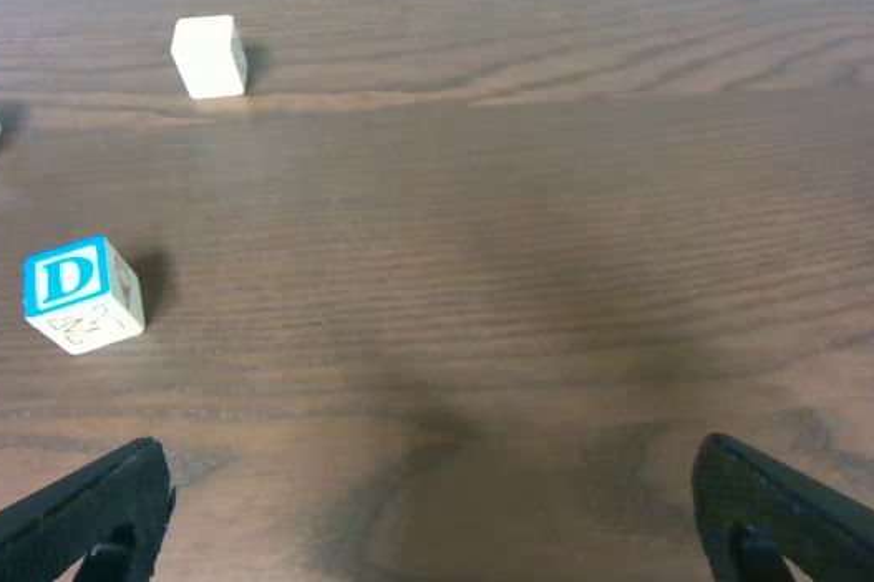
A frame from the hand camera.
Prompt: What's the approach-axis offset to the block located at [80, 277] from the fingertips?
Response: 10.6 cm

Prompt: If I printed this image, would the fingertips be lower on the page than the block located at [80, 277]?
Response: yes

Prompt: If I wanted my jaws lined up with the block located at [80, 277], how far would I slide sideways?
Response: left 12.7 cm

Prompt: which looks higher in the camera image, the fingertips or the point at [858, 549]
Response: the fingertips

